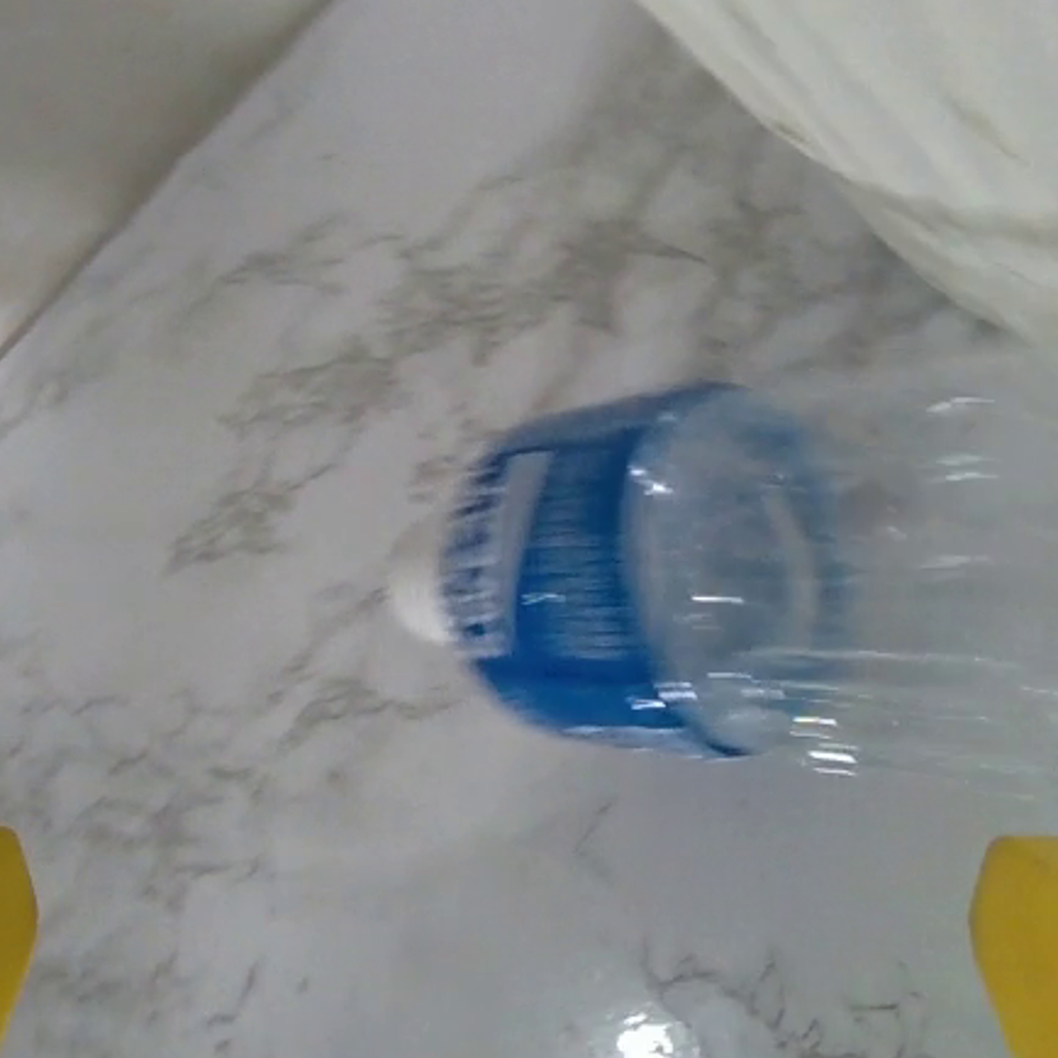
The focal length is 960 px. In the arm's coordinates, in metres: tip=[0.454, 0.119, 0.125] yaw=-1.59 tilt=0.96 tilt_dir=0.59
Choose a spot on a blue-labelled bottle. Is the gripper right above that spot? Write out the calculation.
Blue-labelled bottle: at (993, 566)
Going straight down, the gripper lands at: (885, 851)
Offset right in the picture ~ 0.025 m
Offset up in the picture ~ 0.049 m
Picture right, in the arm's axes = (cos(yaw), sin(yaw)) = (cos(-1.59), sin(-1.59)) = (-0.019, -1.000)
Picture up, in the arm's axes = (-sin(yaw), cos(yaw)) = (1.000, -0.019)
Move = offset right * picture right + offset up * picture up = 0.025 * (-0.019, -1.000) + 0.049 * (1.000, -0.019) = (0.049, -0.026) m
New position = tip + move = (0.454, 0.119) + (0.049, -0.026) = (0.503, 0.093) m
Length of the move = sqrt(0.049**2 + (-0.026)**2) = 0.055 m
Lined up (within 0.02 m)? 0.055 >= 0.02, so no
